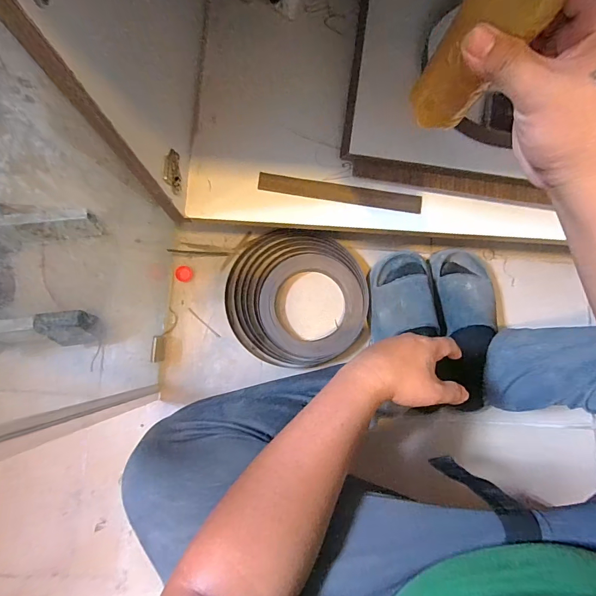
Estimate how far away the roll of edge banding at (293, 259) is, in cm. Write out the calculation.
Edge pixels: (224, 299), (368, 299)
Actual size: about 25.6 cm
Size in pixels = 368 - 224 = 144 px
Focal length: about 370 px
Depth = focal length * actual size / size in pixels = 370 * 25.6 / 144 = 65.8 cm
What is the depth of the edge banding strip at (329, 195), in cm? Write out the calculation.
Edge pixels: (257, 180), (421, 205)
Actual size: about 25.5 cm
Size in pixels = sqrt((421 - 257)^2 + (205 - 180)^2) = 166 px
Depth = focal length * actual size / size in pixels = 370 * 25.5 / 166 = 56.8 cm
